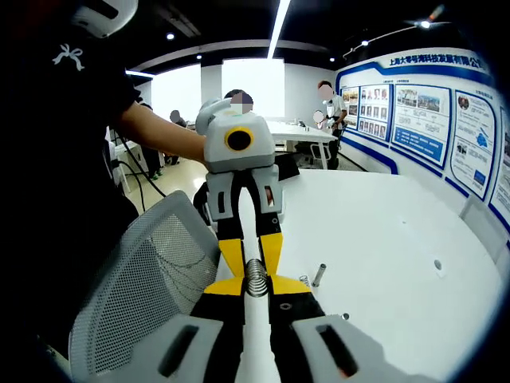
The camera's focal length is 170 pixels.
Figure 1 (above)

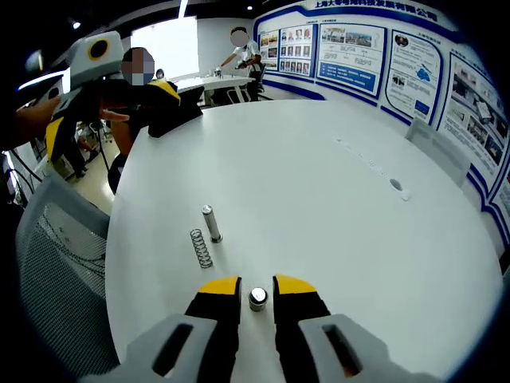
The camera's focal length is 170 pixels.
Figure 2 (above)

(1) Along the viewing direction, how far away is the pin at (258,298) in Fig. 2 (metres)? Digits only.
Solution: 0.110
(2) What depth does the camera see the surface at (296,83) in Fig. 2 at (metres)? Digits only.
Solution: 2.614
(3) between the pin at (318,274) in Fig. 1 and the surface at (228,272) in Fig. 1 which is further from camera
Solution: surface at (228,272) in Fig. 1
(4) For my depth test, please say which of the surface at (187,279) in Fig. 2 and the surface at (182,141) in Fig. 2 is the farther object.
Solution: surface at (182,141) in Fig. 2
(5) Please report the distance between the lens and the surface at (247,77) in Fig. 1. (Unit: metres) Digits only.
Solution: 3.671
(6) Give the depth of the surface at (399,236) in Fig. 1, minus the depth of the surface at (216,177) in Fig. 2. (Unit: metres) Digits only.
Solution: 0.066
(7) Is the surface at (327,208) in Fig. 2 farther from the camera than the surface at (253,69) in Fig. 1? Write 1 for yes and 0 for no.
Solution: 0
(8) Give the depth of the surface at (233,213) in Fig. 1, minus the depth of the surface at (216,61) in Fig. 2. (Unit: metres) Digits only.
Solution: -2.951
